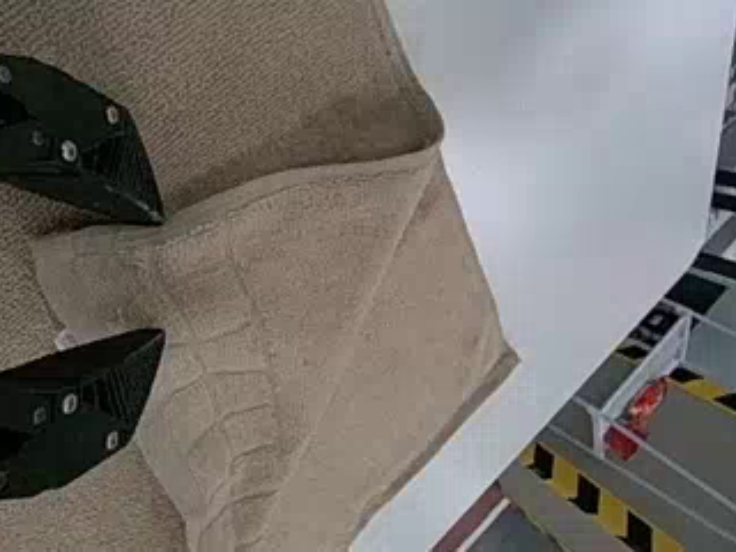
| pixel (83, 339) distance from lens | 193mm |
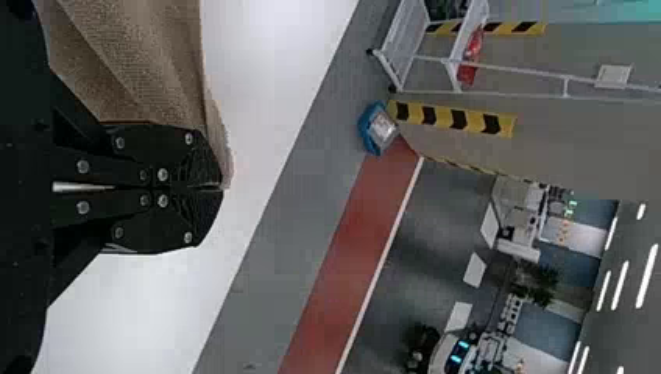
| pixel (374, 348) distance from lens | 3272mm |
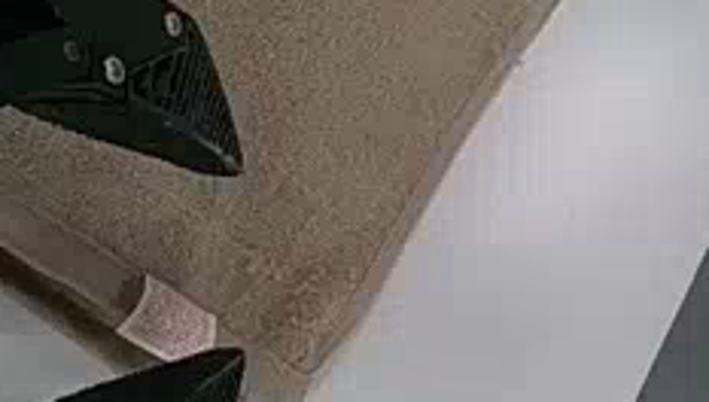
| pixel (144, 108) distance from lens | 155mm |
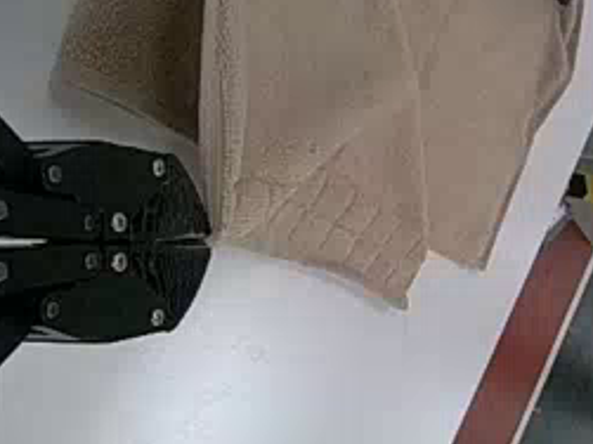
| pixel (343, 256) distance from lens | 396mm |
